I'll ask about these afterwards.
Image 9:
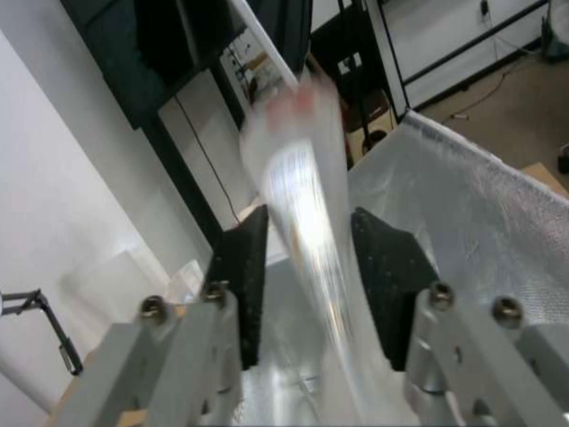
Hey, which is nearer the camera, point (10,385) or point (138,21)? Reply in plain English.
Looking at point (10,385) and point (138,21), what sits nearer the lens is point (138,21).
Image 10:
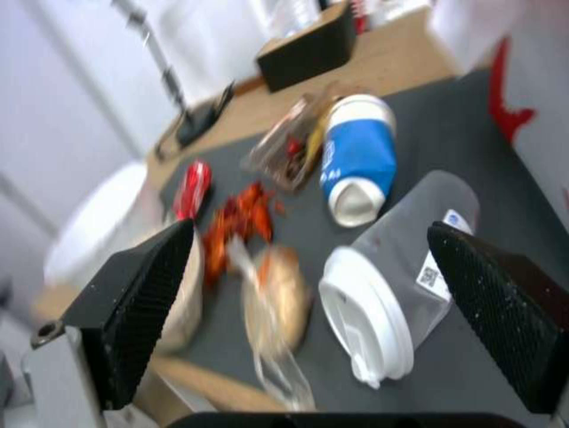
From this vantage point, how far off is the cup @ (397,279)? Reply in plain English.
Looking through the camera, the cup @ (397,279) is about 22.8 centimetres away.
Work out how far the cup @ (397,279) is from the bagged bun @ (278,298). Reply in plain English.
The actual distance between the cup @ (397,279) and the bagged bun @ (278,298) is close to 10.7 centimetres.
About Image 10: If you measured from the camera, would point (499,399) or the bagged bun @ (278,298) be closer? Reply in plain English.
Out of point (499,399) and the bagged bun @ (278,298), closest to the camera is point (499,399).
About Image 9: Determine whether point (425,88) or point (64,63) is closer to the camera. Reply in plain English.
Looking at point (425,88) and point (64,63), what sits nearer the lens is point (64,63).
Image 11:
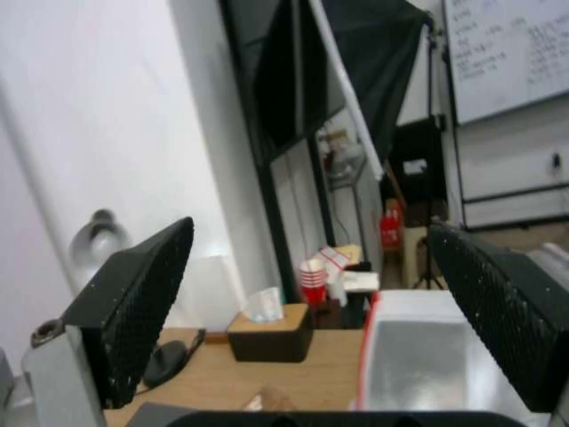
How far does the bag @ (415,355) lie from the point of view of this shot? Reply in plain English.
Seen from the camera, the bag @ (415,355) lies at a depth of 35.7 centimetres.
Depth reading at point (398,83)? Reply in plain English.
Point (398,83) appears at a camera distance of 112.5 centimetres.
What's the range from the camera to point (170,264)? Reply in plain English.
The camera sees point (170,264) at a depth of 10.0 centimetres.
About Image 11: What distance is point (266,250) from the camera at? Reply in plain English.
Relative to the camera, point (266,250) sits at a depth of 106.5 centimetres.
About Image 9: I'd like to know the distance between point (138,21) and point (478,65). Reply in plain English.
The real-world distance between point (138,21) and point (478,65) is approximately 248.0 centimetres.
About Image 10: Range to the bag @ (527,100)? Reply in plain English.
The bag @ (527,100) sits 22.6 centimetres from the camera.
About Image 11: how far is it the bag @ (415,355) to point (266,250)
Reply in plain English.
Measured point to point, the bag @ (415,355) and point (266,250) are 74.5 centimetres apart.
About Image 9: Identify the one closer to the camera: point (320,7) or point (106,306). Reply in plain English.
From the camera's viewpoint, the closer of point (320,7) and point (106,306) is point (106,306).
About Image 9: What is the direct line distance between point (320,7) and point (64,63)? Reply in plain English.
The distance from point (320,7) to point (64,63) is 195.2 centimetres.
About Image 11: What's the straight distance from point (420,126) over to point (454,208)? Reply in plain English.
The vector from point (420,126) to point (454,208) has a length of 59.2 centimetres.
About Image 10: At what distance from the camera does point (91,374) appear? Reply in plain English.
Point (91,374) sits 7.2 centimetres from the camera.
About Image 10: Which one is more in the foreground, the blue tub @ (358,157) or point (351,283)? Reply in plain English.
Out of the blue tub @ (358,157) and point (351,283), closest to the camera is point (351,283).
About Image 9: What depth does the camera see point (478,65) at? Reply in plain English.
The scene depth at point (478,65) is 232.5 centimetres.
